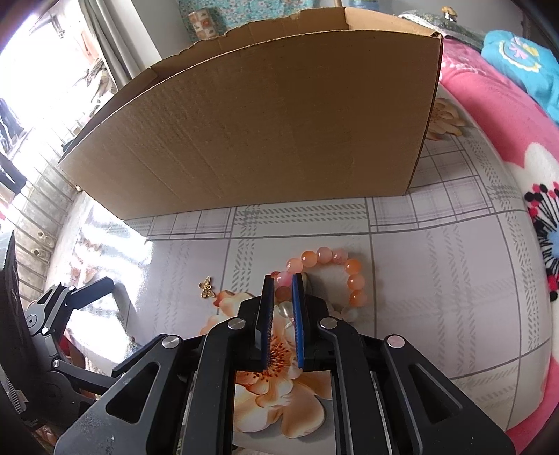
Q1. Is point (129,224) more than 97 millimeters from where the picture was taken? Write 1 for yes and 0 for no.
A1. 1

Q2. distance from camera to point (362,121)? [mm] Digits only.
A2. 88

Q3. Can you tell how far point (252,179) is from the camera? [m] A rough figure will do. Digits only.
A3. 0.14

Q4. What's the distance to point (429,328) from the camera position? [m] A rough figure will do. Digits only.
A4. 0.09

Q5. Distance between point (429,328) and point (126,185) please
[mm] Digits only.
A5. 238

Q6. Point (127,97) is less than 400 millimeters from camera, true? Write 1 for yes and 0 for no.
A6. 1

